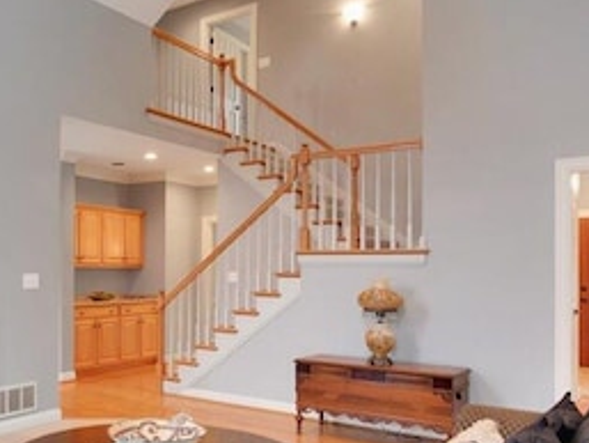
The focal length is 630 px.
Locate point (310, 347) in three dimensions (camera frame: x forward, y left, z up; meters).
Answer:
(5.69, -0.09, -1.12)

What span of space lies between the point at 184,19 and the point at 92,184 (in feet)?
9.13

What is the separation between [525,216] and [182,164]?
4.00m

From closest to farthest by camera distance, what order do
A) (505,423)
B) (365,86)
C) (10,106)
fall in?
(505,423) < (10,106) < (365,86)

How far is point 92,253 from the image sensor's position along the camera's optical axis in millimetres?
7715

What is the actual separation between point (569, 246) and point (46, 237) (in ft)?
12.7

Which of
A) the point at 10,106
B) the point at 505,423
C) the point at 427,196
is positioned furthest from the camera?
the point at 427,196

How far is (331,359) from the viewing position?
5.19 meters

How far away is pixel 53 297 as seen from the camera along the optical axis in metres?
5.00

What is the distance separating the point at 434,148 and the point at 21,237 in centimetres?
336

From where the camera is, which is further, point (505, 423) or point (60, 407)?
point (60, 407)

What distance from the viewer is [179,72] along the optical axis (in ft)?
23.0

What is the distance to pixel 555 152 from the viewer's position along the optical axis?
5.10 metres

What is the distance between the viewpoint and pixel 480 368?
5.17m

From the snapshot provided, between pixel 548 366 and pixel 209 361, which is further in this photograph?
pixel 209 361

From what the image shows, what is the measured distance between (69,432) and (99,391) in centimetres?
341

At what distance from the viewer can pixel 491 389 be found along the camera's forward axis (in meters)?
5.11

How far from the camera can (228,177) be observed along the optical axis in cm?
769

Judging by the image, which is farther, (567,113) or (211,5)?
(211,5)

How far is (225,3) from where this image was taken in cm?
885

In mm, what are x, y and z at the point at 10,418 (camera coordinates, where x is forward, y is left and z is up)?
(4453, 2198, -1534)

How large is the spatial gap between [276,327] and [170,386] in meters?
1.32

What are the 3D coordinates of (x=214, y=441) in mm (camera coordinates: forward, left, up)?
(2921, 390, -1044)
